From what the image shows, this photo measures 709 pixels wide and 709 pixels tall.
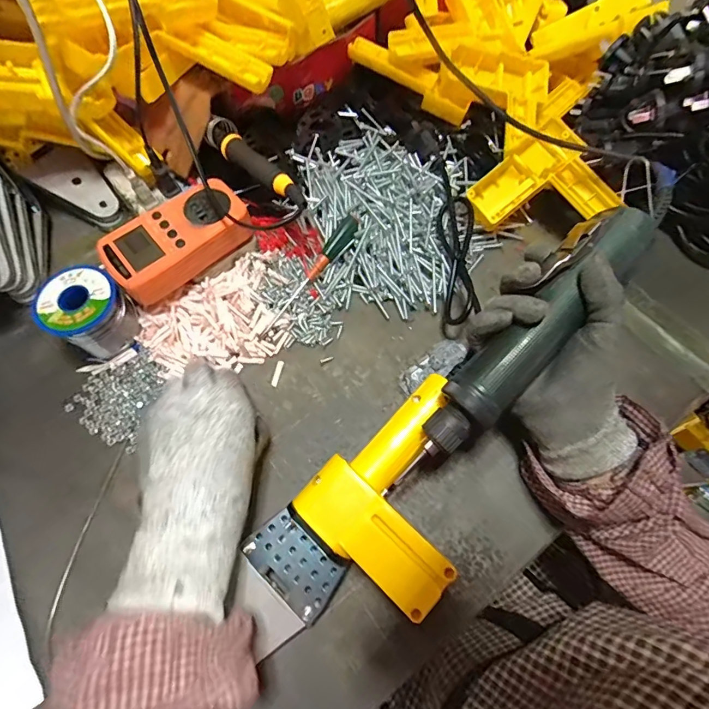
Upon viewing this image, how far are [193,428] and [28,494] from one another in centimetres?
18.3

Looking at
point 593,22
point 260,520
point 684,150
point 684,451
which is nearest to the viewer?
point 260,520

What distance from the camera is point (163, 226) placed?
0.374m

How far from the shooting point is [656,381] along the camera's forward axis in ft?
1.233

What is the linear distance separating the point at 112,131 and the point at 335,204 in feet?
0.753

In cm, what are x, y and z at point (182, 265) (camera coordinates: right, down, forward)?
(-15.0, -7.8, 37.1)

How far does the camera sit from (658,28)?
1.213ft

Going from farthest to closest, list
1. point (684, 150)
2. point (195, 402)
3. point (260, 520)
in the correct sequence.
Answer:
1. point (684, 150)
2. point (260, 520)
3. point (195, 402)

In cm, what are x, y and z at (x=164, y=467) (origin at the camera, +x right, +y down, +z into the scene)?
(-11.8, 7.0, 26.4)

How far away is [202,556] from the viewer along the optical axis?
0.245 meters

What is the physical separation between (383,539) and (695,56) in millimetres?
428

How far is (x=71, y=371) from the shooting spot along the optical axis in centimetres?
38.9

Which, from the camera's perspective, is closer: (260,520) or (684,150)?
(260,520)

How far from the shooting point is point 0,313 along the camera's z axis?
1.330 feet

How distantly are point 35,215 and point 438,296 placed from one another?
1.373ft

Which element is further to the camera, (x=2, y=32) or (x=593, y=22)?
(x=593, y=22)

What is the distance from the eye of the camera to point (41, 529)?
334mm

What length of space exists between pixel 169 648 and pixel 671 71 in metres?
0.527

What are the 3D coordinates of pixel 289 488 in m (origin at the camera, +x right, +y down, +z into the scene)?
(-0.053, 0.109, 0.344)

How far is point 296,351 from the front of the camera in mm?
395

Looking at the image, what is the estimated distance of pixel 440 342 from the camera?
399 millimetres

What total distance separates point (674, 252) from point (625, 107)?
15.3 centimetres

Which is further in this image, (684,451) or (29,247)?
(684,451)
